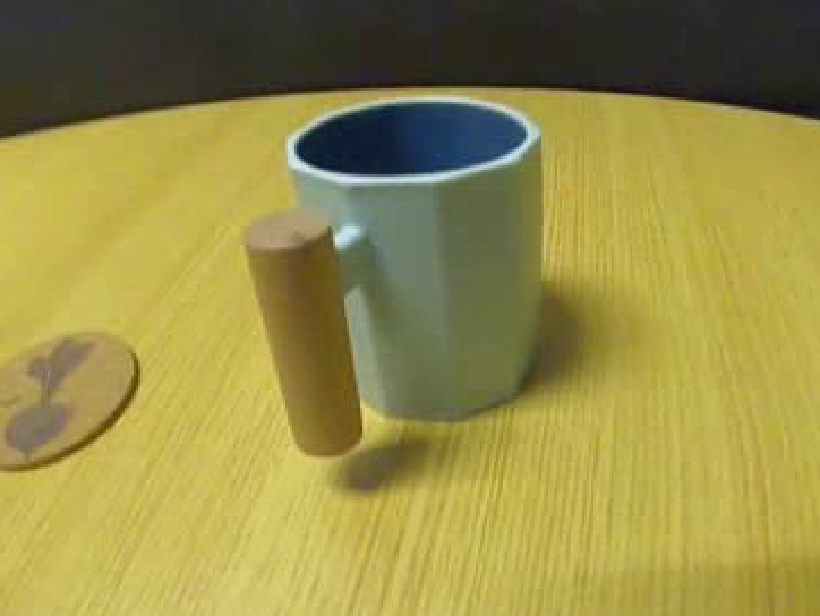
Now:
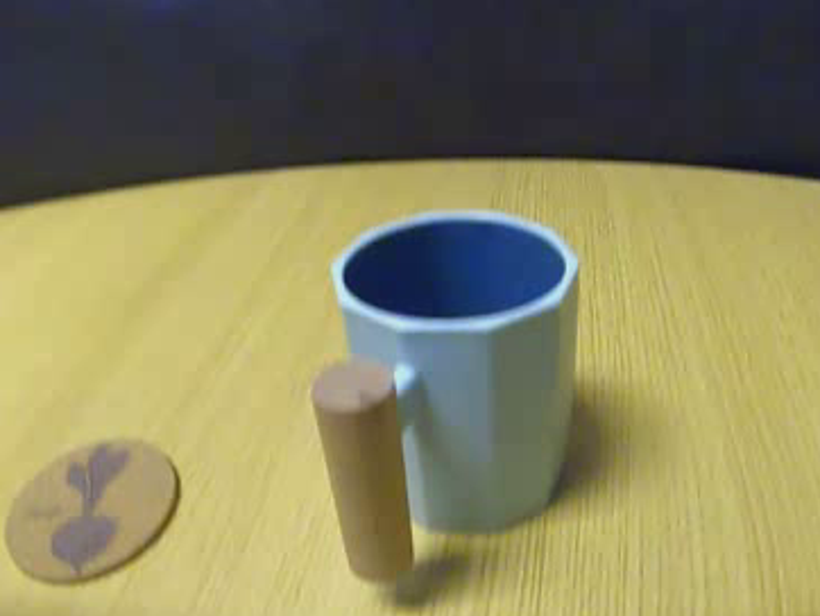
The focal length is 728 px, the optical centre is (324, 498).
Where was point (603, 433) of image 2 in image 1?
[578, 327]
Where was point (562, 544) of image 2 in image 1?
[530, 435]
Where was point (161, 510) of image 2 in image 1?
[118, 397]
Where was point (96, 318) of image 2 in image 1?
[76, 230]
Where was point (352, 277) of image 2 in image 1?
[305, 147]
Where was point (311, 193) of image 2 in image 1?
[302, 117]
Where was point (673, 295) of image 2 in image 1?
[662, 210]
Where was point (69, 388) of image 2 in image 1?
[41, 292]
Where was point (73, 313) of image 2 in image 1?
[54, 226]
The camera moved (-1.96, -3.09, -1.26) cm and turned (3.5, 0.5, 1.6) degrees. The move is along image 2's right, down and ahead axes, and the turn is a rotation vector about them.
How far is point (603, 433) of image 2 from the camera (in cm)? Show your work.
Same point in image 1: (578, 327)
Lens distortion: too large to triangulate
Depth ≈ 28.7 cm
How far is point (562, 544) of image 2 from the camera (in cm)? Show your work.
Same point in image 1: (530, 435)
Lens distortion: too large to triangulate
Depth ≈ 25.4 cm
